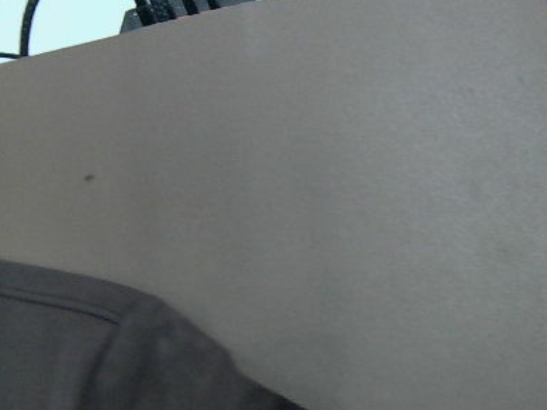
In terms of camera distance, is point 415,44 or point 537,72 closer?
point 537,72

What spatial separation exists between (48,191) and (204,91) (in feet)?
0.268

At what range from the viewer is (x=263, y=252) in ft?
0.844

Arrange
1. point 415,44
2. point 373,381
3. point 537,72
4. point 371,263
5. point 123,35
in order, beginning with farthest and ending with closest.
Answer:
point 123,35
point 415,44
point 537,72
point 371,263
point 373,381

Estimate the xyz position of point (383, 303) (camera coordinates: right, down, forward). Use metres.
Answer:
(0.040, 0.037, 0.236)

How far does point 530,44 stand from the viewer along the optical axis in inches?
10.77

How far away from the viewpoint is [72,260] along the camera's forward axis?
0.907ft

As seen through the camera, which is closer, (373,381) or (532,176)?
(373,381)

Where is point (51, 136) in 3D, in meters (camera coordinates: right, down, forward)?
(-0.102, -0.031, 0.309)

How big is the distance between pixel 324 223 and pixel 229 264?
0.133 feet

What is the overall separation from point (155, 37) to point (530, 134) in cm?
18.1

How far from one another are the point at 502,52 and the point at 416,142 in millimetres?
57

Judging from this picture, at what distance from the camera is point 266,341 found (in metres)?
0.240

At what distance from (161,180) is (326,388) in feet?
0.380

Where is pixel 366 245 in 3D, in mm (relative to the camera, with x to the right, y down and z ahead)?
(36, 15, 248)

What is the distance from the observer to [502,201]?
9.59 inches

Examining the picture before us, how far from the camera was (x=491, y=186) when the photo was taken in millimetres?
248

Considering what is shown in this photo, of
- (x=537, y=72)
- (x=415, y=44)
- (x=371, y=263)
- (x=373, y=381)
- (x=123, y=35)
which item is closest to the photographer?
(x=373, y=381)

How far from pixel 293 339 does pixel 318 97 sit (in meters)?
0.108

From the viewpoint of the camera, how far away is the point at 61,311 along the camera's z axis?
26.5 cm

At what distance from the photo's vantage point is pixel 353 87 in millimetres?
284

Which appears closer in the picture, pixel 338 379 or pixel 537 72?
pixel 338 379

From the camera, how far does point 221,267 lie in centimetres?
25.8
